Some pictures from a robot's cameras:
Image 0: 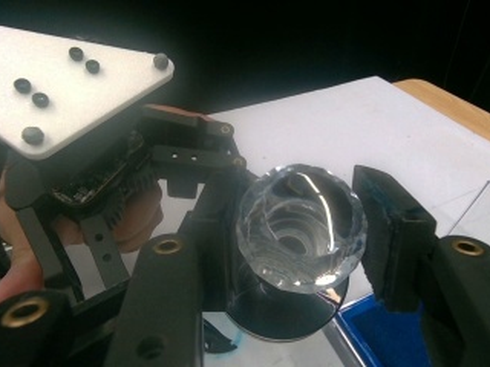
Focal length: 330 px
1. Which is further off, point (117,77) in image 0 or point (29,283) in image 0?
point (29,283) in image 0
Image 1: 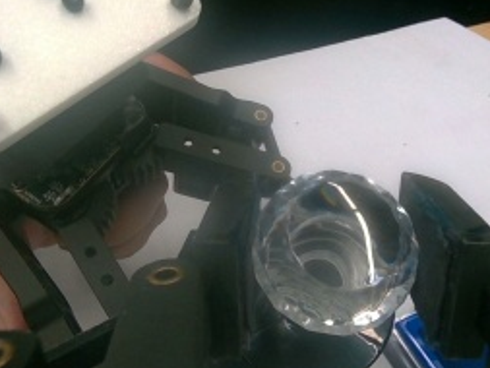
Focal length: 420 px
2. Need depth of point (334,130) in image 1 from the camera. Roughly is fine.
0.36 meters
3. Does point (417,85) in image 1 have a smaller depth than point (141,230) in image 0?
no
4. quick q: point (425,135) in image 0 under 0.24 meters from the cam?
no
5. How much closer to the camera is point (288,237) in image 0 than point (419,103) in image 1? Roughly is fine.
0.29 meters
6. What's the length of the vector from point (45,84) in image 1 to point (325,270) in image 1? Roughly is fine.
0.07 meters
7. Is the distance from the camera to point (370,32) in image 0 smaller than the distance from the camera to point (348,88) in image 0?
no
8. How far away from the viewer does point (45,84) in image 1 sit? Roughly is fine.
0.09 meters
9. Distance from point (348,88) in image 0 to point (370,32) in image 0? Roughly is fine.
0.72 meters
